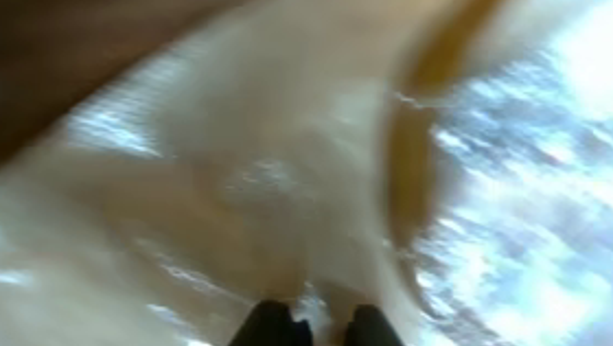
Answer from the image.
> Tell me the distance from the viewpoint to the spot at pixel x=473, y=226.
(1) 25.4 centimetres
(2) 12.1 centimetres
2
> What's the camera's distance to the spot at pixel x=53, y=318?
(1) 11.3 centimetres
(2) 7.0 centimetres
1
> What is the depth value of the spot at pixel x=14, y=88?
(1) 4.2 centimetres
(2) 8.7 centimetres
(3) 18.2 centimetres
2
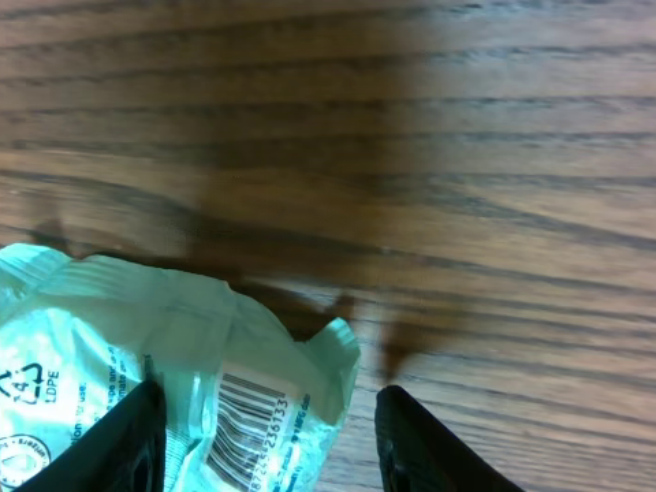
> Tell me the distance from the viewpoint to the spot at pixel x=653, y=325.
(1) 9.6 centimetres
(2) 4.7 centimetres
1
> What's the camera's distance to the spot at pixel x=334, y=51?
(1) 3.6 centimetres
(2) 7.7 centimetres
2
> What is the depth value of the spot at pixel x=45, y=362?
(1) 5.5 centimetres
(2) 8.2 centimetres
2
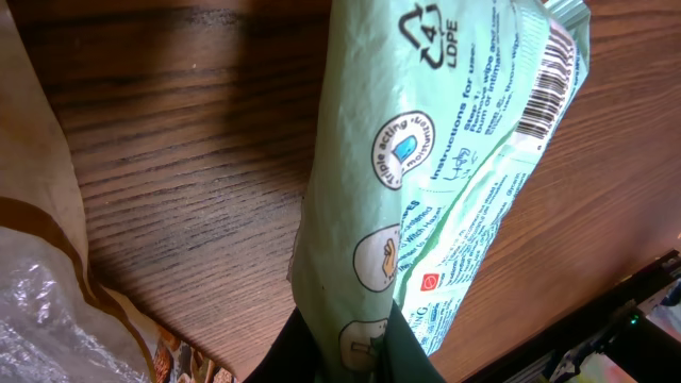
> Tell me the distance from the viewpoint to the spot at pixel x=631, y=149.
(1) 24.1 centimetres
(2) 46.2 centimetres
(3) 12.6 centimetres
1
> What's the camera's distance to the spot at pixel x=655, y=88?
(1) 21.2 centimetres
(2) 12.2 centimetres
1
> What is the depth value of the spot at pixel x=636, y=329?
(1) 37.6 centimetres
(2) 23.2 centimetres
1
